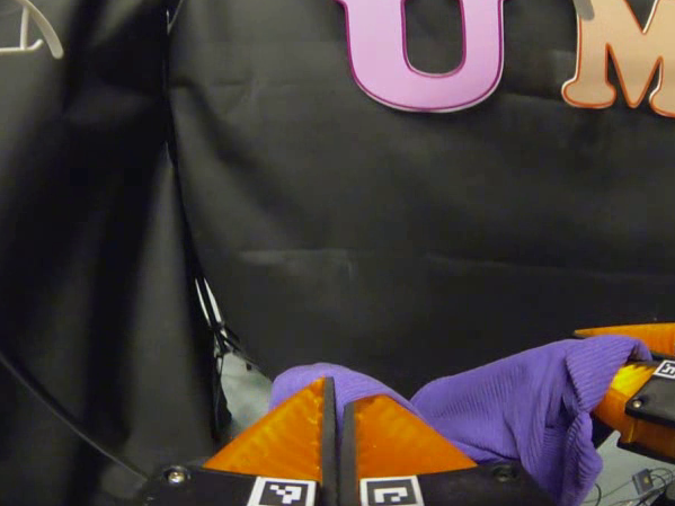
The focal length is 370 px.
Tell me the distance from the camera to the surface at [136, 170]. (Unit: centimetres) around 55.4 cm
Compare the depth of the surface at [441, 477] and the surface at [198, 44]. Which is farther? the surface at [198, 44]
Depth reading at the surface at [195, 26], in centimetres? around 50.5 cm
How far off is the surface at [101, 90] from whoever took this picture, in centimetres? around 42.0 cm
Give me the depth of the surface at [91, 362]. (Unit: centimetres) around 50.1 cm
